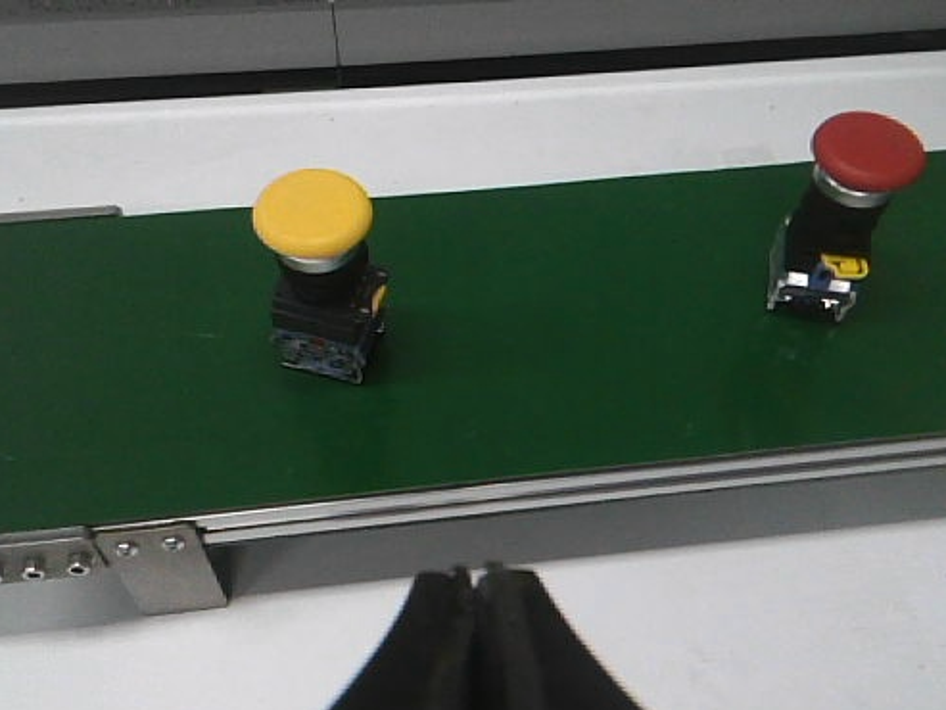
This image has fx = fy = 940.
In terms of width, is the red button @ [870, 152] smaller than 1.7 centimeters? no
With the red button @ [870, 152] as the reference, is the yellow cap @ [315, 212] to its left or right in the image? left
Is the yellow cap @ [315, 212] thinner than 8.1 centimeters in width? yes
